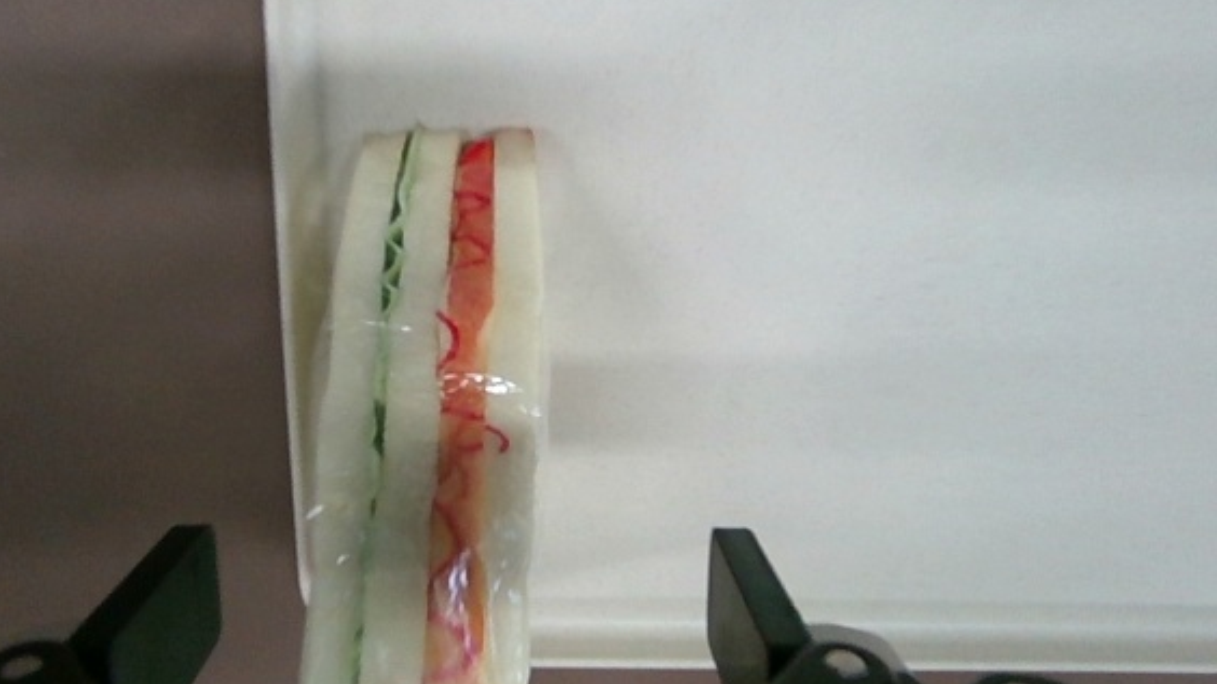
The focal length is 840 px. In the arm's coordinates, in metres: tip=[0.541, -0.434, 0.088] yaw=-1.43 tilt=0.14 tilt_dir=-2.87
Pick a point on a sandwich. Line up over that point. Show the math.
Sandwich: at (430, 458)
Where the gripper would land: (472, 507)
Error right in the picture ≈ -0.009 m
Error up in the picture ≈ 0.007 m
Picture right, in the arm's axes = (cos(yaw), sin(yaw)) = (cos(-1.43), sin(-1.43)) = (0.140, -0.990)
Picture up, in the arm's axes = (-sin(yaw), cos(yaw)) = (0.990, 0.140)
Move = error right × picture right + error up × picture up = -0.009 × (0.140, -0.990) + 0.007 × (0.990, 0.140) = (0.006, 0.010) m
New position = tip + move = (0.541, -0.434) + (0.006, 0.010) = (0.547, -0.424) m
Distance to move = √(0.006² + 0.010²) = 0.012 m
Lined up already (within 0.02 m)? 0.012 < 0.02, so yes
